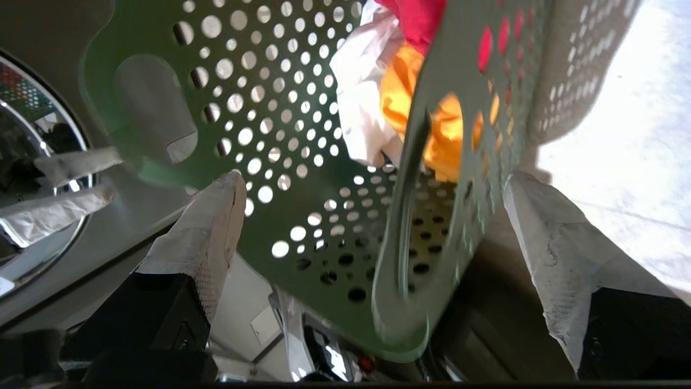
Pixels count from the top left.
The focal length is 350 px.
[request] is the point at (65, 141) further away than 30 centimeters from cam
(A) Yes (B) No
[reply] A
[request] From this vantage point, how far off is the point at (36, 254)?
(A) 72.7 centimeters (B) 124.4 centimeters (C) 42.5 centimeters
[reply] A
